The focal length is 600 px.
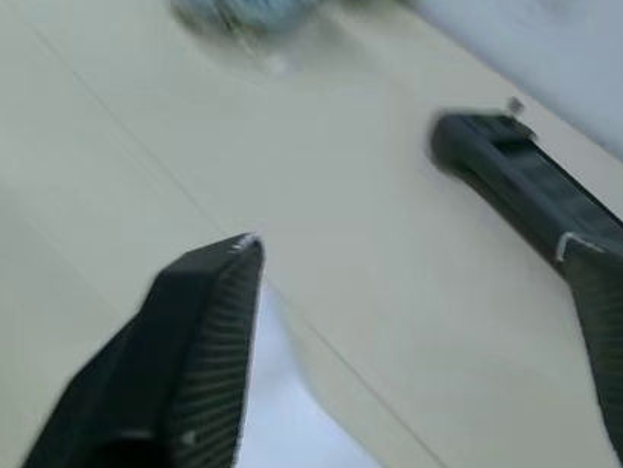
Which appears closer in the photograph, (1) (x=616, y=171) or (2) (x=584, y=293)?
(2) (x=584, y=293)

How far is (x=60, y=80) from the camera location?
0.40 m

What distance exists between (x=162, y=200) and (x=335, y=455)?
0.17 meters

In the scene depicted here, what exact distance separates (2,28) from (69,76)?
0.07m

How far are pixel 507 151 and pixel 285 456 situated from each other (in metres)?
0.29

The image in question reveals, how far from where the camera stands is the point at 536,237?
420mm

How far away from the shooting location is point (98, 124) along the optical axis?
376mm

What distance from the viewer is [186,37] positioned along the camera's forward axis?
1.563ft

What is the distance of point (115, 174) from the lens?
350 mm

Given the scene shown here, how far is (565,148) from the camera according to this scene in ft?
1.80

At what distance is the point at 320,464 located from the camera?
265mm

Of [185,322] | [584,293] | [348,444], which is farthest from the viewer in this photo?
[348,444]

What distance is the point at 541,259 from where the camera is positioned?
0.42 metres

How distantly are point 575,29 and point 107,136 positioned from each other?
0.46 metres

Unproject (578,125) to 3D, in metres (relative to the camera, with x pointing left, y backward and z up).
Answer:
(-0.277, -0.592, 0.112)

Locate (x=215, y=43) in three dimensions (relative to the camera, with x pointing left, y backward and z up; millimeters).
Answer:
(78, -481, 154)

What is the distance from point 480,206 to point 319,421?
0.23 metres

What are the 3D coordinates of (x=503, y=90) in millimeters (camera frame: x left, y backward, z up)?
(-198, -593, 147)

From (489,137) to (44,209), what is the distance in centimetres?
30.1

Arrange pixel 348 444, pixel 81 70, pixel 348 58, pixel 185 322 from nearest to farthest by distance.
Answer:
1. pixel 185 322
2. pixel 348 444
3. pixel 81 70
4. pixel 348 58

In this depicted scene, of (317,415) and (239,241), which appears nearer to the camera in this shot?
(239,241)

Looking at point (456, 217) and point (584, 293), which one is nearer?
point (584, 293)

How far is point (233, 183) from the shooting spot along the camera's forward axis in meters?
0.37
